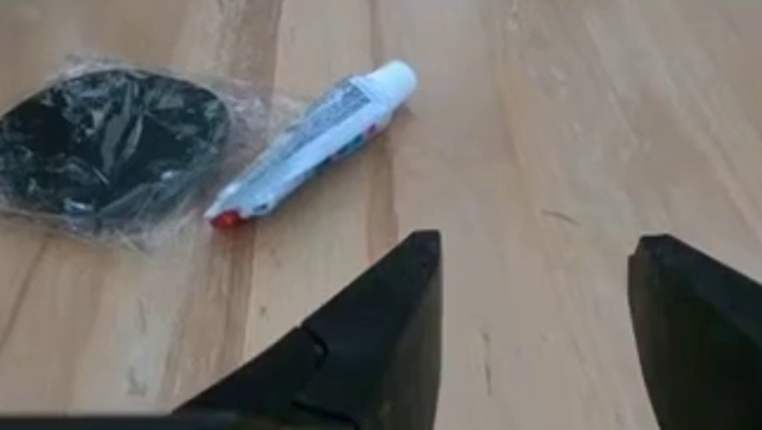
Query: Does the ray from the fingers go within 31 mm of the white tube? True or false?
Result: false
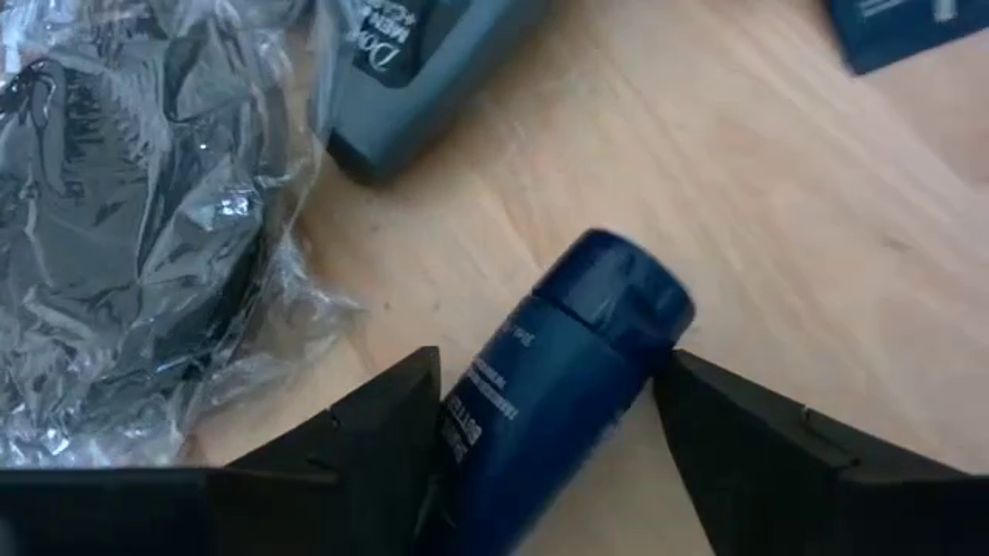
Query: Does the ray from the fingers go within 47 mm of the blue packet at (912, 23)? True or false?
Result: false
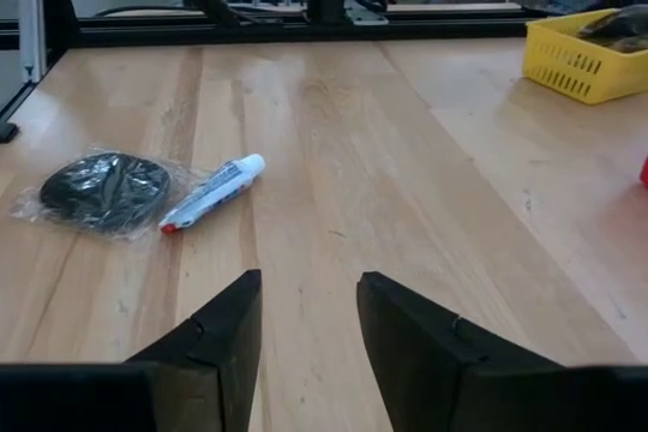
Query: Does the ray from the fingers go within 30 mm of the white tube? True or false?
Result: false
